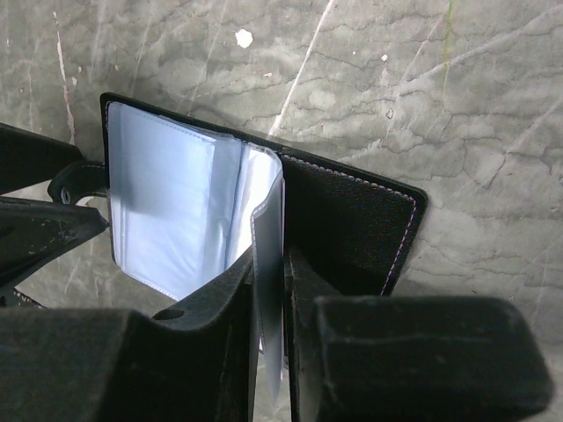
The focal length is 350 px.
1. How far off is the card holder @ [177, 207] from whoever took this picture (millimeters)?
~162 millimeters
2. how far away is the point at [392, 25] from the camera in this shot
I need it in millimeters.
~109 millimeters
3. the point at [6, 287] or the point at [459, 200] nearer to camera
The point at [459, 200]
